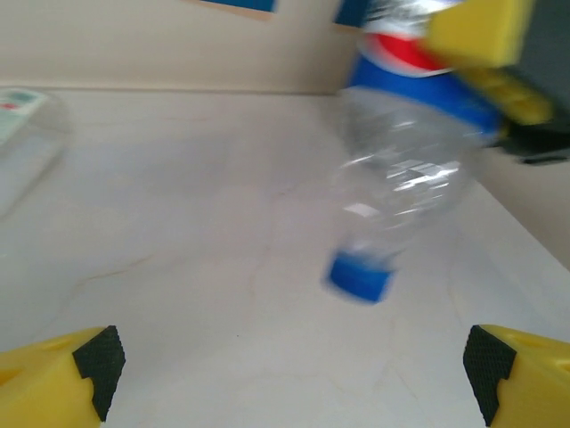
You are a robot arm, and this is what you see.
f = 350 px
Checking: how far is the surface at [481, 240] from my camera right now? 22.1 inches
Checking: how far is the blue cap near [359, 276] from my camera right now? 6.4 inches
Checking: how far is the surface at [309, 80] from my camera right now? 27.7 inches
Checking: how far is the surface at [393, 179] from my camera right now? 6.2 inches
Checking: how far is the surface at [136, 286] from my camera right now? 12.7 inches
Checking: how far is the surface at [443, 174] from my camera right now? 6.1 inches
